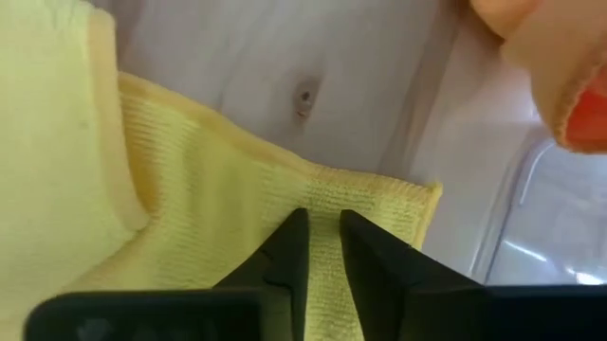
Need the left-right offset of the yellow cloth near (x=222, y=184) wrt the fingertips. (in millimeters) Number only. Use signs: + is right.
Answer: -36
